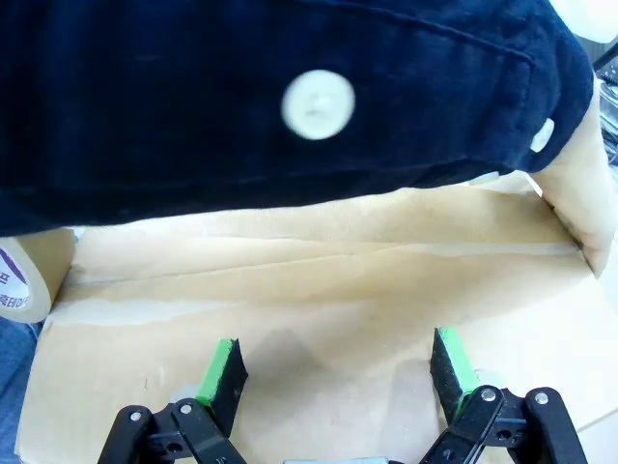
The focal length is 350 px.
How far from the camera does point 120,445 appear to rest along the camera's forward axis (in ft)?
0.239

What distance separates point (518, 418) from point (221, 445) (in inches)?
3.13

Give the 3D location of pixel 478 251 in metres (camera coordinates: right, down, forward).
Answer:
(0.089, 0.001, 0.178)

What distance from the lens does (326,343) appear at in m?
0.149

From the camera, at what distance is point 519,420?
75 millimetres

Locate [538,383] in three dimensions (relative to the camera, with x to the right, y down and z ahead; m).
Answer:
(0.100, 0.060, 0.127)

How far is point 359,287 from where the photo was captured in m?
0.167

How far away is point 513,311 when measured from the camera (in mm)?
152

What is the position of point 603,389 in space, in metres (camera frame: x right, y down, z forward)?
(0.137, 0.067, 0.117)

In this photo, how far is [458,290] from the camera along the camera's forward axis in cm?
16.2

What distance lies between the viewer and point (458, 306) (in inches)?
6.15

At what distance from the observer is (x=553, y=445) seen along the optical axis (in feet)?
0.200

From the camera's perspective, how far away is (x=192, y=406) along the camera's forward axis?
9.0 centimetres
